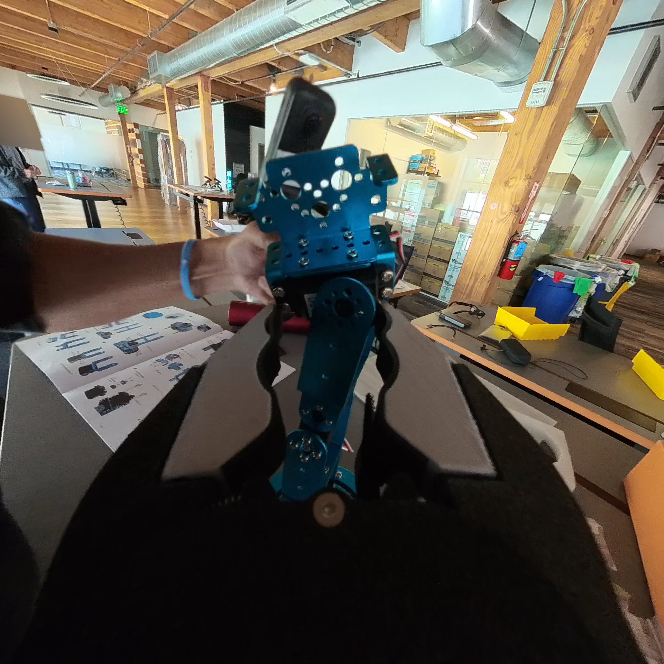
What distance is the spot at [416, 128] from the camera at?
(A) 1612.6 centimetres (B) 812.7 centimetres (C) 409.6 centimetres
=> C
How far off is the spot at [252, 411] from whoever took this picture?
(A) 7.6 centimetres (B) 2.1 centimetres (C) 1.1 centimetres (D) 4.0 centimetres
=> A
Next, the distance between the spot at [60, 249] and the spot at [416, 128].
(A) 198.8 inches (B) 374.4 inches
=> A
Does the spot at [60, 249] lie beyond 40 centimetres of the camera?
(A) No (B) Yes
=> A
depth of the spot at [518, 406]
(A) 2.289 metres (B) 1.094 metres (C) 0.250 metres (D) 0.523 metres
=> D
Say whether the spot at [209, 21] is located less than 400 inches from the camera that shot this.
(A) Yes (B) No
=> A
